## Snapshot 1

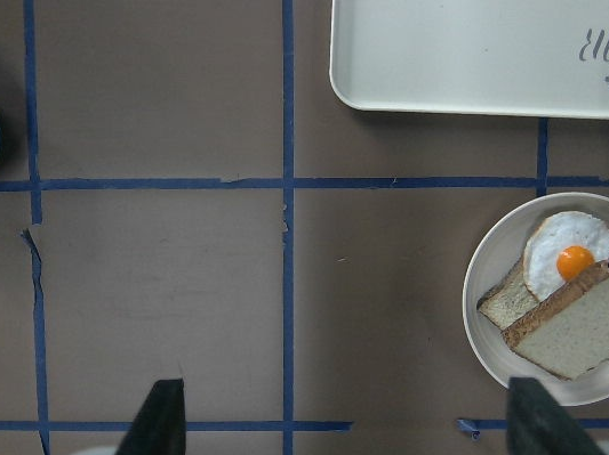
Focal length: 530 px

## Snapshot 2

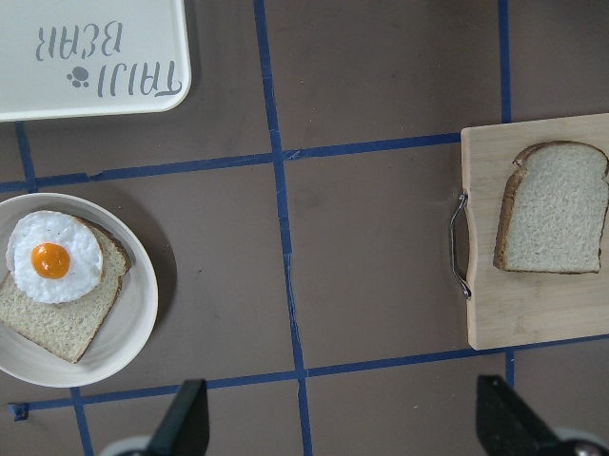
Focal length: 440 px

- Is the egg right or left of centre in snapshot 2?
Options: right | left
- left
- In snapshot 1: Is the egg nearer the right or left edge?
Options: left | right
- right
